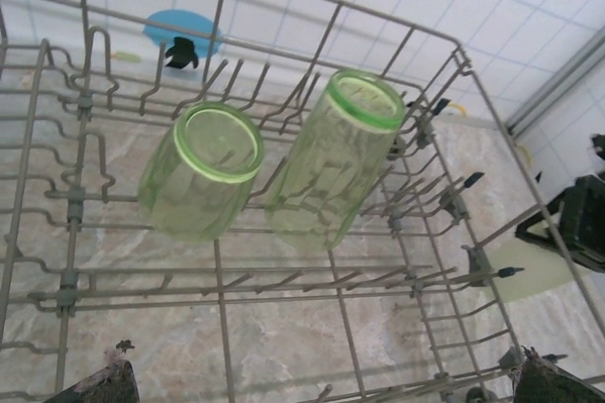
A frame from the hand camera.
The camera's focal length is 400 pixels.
Can you tell me whether the translucent green tumbler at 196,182 is more than 120 millimeters from the gripper's fingertips in a straight line?
=> Yes
left or right: gripper position relative to the rack at 99,103 in the image?
=> right
Destination is the rack at 99,103. Moving the translucent green tumbler there: closer to the camera or farther from the camera?
=> farther
To head to the rack at 99,103, should the translucent green tumbler move down or up in the image?
=> up
